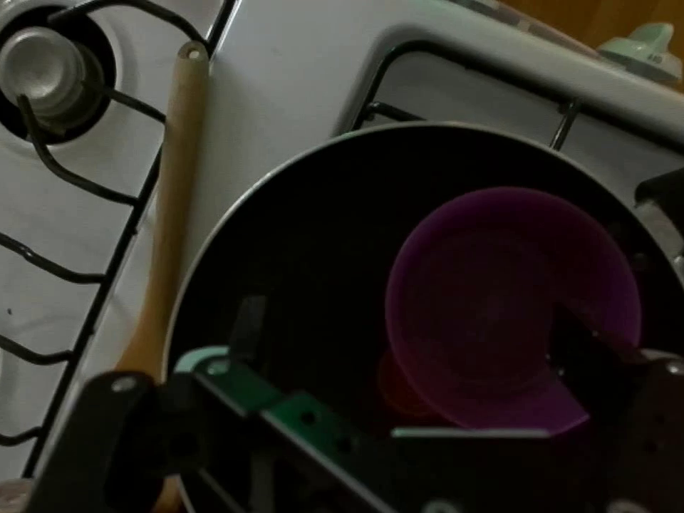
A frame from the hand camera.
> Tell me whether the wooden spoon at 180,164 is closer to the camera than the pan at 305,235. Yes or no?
No.
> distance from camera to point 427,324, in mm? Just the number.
296
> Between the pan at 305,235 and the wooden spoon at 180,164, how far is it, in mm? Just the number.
108
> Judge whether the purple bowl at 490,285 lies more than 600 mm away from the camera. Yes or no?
No.
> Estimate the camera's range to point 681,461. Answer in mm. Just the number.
85
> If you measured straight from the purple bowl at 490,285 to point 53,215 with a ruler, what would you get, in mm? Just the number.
305
